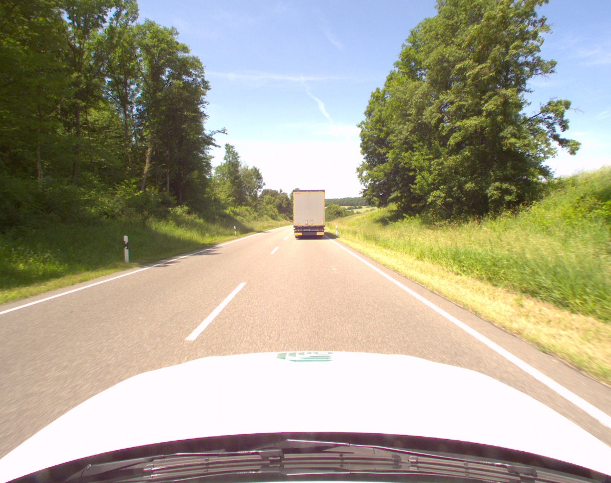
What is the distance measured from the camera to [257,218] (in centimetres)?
7943

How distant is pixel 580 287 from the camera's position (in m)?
6.01

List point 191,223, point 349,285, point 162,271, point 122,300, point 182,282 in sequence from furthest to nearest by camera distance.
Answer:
point 191,223, point 162,271, point 182,282, point 349,285, point 122,300

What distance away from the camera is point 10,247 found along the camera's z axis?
41.8 ft

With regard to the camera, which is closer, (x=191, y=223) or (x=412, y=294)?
(x=412, y=294)

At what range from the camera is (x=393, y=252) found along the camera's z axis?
56.6 feet

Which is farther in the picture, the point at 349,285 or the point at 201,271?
the point at 201,271

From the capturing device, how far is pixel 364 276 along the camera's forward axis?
31.5 feet

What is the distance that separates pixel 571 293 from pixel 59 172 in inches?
1295

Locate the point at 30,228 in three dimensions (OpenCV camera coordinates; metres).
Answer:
(-13.45, -0.64, 16.89)

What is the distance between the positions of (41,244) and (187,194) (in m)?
39.8

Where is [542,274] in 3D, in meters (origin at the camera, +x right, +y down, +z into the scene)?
(4.50, 0.61, 6.76)

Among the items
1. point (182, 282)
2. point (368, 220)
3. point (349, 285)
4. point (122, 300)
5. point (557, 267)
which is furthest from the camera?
point (368, 220)

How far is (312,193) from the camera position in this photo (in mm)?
27014

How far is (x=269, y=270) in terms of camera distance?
35.3 ft

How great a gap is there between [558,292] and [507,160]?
1833 centimetres

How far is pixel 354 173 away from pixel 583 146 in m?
25.7

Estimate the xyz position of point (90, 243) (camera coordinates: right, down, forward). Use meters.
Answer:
(-10.79, 0.05, 17.45)

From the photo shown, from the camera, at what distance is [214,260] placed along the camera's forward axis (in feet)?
45.9

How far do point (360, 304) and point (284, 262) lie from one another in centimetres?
682

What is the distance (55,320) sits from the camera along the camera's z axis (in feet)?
18.5

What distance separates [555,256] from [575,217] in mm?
8081

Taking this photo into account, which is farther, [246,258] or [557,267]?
[246,258]
